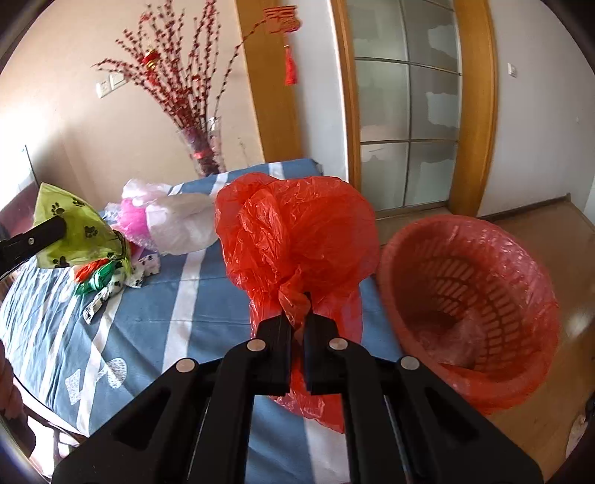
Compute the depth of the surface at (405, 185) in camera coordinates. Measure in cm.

140 cm

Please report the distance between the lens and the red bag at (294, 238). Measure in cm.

11 cm

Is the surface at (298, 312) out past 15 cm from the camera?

no

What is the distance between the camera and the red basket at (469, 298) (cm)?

34 cm

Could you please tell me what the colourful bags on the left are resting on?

The blue and white striped cloth

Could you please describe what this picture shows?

A black gripper holds up a crumpled plastic bag in front of a surface covered with a blue and white striped cloth, with other bags, a vase of red-berried branches, a round bin and a glass-paned door around it.

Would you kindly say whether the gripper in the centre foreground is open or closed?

It is closed on a red plastic bag.

